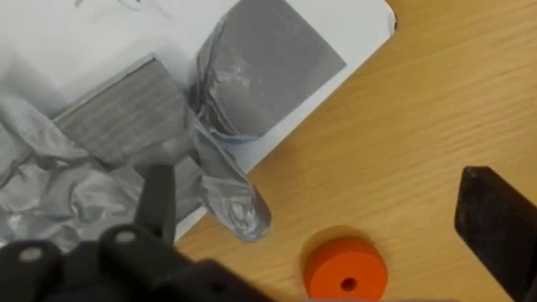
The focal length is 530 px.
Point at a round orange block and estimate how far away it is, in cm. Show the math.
Position in the image: (346, 268)
Opposite edges: (304, 267), (386, 270)
Size in the image = √((386 − 304)² + (270 − 267)²) = 82 px
Actual size ≈ 3.6 cm
Depth = focal length × actual size / size in the image = 530 × 3.6 / 82 = 23.3 cm
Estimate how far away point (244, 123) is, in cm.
20.8
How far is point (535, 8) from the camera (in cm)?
20.4
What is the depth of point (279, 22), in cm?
20.0
